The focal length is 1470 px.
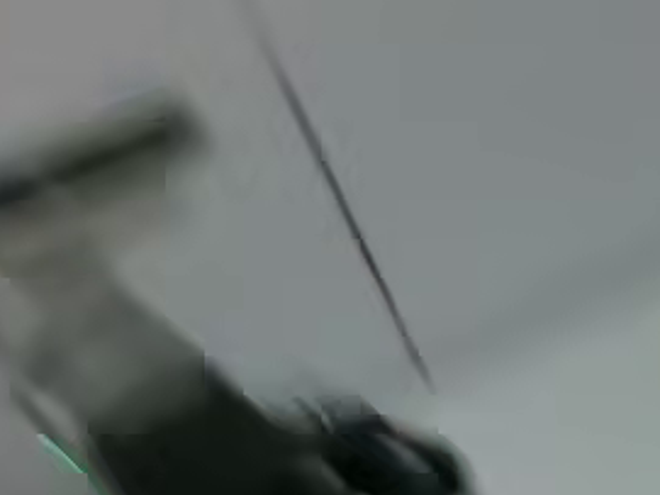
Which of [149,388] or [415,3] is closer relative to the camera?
[149,388]

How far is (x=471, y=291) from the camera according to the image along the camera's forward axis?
88.9 centimetres

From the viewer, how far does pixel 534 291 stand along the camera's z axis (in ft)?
2.929

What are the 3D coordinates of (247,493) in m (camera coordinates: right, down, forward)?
(-0.028, 0.082, 0.494)

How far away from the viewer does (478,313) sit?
0.893 metres

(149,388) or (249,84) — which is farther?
(249,84)

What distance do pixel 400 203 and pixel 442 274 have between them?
51mm

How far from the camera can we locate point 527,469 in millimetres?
814

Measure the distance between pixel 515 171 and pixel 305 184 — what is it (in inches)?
4.90

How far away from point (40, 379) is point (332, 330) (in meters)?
0.374

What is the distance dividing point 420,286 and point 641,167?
0.153 meters

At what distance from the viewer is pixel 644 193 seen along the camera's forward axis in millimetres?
885

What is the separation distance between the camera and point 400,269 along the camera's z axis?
88.1 cm

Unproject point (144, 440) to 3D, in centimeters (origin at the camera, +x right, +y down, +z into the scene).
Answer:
(-6.3, 6.6, 50.9)

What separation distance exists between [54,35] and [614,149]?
32.6 cm

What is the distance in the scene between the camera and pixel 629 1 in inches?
33.73

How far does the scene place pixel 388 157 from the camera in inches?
34.03

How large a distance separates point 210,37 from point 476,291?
0.215m

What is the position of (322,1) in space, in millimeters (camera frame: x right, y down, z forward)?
(-3, -137, 839)

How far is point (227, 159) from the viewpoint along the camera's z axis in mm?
855
